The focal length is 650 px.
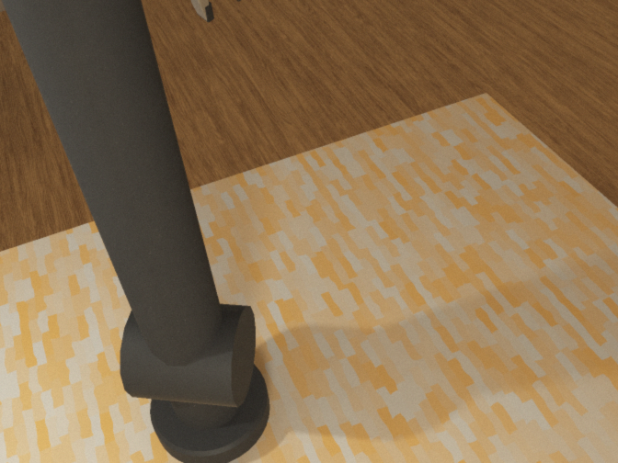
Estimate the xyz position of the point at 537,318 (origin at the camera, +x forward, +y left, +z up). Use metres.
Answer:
(0.855, -0.300, -0.114)

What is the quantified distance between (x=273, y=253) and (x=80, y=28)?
603 mm

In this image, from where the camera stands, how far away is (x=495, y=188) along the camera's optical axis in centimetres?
103.0

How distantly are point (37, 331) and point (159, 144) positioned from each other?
53.7 cm

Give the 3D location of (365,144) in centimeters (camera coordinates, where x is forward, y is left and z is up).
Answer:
(112.7, -9.8, 15.0)

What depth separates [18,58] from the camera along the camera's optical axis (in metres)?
2.598

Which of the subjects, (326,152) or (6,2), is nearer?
(6,2)

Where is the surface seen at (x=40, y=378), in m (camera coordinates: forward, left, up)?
(0.840, 0.345, -0.189)

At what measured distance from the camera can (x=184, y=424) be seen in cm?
74.3

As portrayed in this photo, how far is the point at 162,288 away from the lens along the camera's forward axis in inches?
21.95

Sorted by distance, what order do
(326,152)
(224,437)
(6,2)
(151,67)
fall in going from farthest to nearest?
(326,152)
(224,437)
(151,67)
(6,2)

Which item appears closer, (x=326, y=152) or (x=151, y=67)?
(x=151, y=67)

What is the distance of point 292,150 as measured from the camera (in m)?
2.091

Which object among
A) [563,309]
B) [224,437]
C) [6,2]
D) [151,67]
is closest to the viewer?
[6,2]

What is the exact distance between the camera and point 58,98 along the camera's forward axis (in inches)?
16.66

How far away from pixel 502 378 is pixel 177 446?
0.394m

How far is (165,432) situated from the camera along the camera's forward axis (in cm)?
73.9

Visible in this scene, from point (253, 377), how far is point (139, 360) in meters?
0.174

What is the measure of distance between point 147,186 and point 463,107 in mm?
832

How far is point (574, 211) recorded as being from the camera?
0.985 meters

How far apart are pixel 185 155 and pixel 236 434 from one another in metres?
1.489

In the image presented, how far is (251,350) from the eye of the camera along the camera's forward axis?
71.8cm
